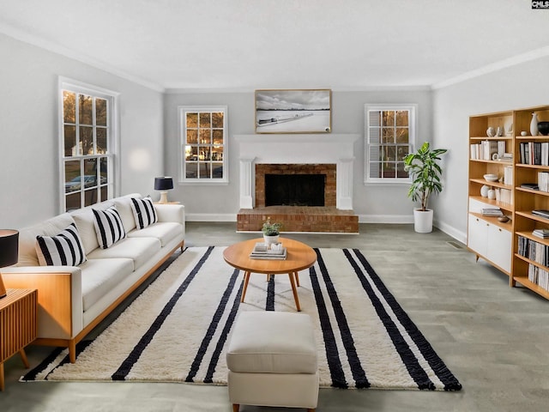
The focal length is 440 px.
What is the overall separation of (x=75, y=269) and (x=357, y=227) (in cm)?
542

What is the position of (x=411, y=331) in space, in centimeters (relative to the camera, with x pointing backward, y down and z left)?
(-360, 103, -112)

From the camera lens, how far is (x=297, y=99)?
831cm

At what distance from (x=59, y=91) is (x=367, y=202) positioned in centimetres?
576

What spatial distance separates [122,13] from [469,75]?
16.9 ft

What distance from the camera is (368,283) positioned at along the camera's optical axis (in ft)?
16.0

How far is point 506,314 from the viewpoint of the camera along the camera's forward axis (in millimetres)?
3975

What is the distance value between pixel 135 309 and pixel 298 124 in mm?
5293

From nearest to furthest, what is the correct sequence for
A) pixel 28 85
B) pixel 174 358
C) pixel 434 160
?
pixel 174 358
pixel 28 85
pixel 434 160

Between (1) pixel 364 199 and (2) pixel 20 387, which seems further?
(1) pixel 364 199

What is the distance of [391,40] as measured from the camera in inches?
181

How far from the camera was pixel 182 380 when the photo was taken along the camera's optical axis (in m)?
2.84

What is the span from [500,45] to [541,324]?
2.91 meters

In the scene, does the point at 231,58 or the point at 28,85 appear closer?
the point at 28,85

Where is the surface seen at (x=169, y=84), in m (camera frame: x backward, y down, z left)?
(-7.89, -2.19, 1.89)

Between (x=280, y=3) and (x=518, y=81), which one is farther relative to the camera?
(x=518, y=81)

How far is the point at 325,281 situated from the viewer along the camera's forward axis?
4.92 metres

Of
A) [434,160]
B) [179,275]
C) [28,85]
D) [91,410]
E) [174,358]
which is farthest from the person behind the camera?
[434,160]

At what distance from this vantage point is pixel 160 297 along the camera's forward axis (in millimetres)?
4379

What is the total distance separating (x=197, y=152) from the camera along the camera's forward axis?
873 cm

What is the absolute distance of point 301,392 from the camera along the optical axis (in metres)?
2.43

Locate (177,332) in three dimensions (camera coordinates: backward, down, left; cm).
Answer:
(-356, 103, 79)

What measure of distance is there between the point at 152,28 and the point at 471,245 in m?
4.66
